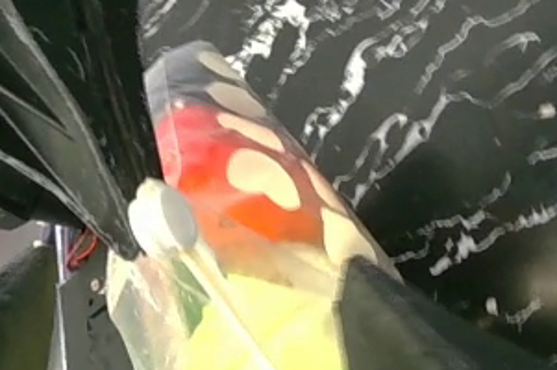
Any idea how wide the slider at (163,217) is in cm?
About 1.5 centimetres
So how far away from us is the slider at (163,217) in this picture in cm?
About 17.4 centimetres
